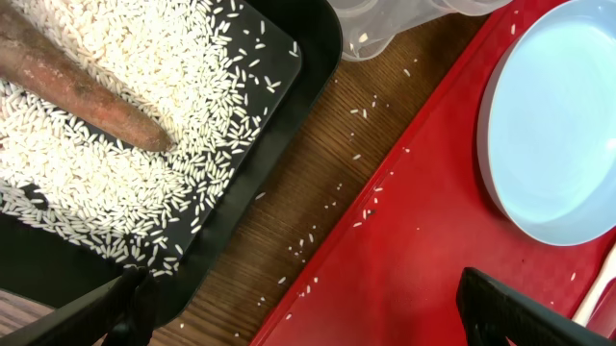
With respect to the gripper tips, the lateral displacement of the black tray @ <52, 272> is 12.6cm left.
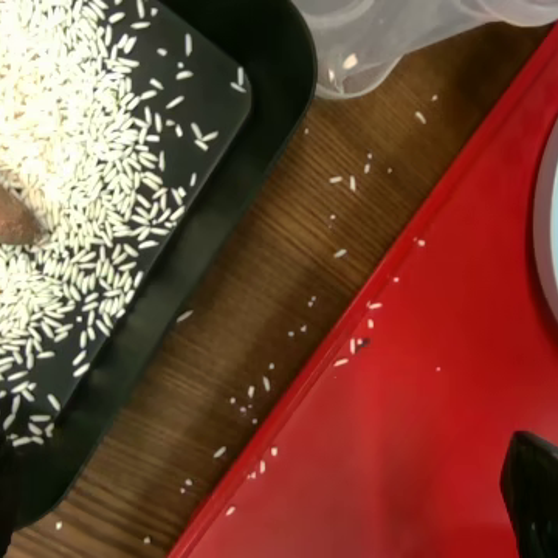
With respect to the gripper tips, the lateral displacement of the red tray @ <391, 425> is 5.9cm right.
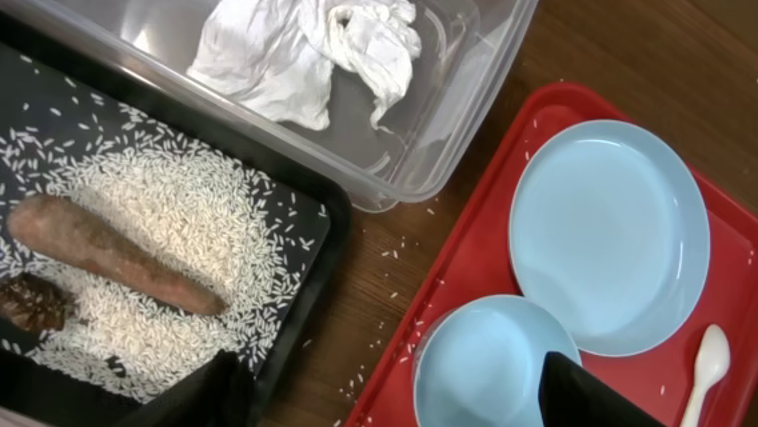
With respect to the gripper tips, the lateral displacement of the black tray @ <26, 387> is 21.0cm left.
